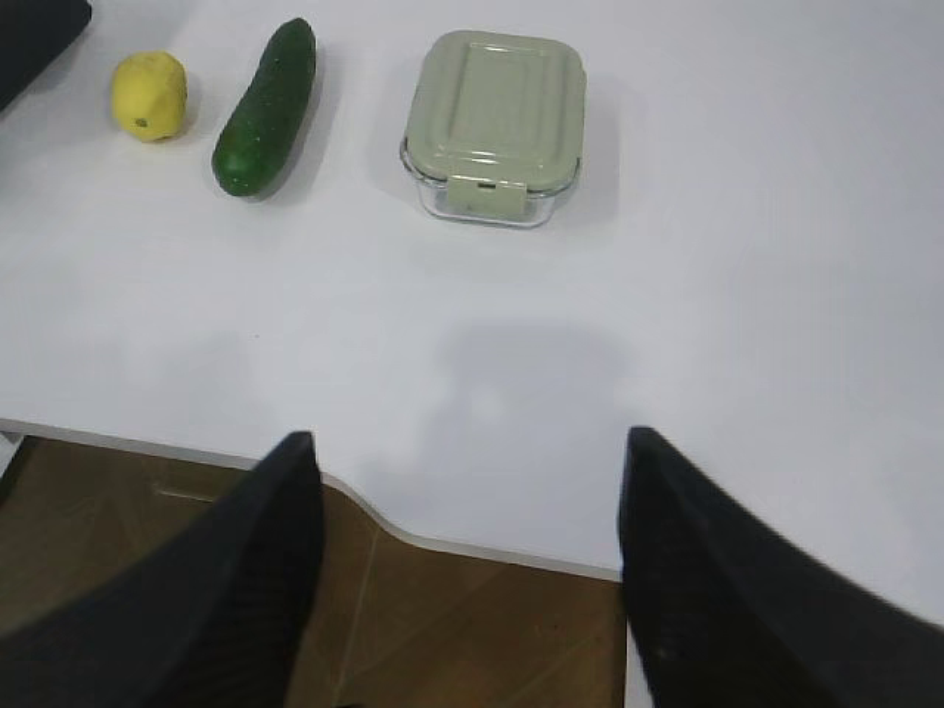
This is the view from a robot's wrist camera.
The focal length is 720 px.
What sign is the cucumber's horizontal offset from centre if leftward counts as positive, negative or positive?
Positive
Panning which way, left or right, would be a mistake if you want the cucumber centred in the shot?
Right
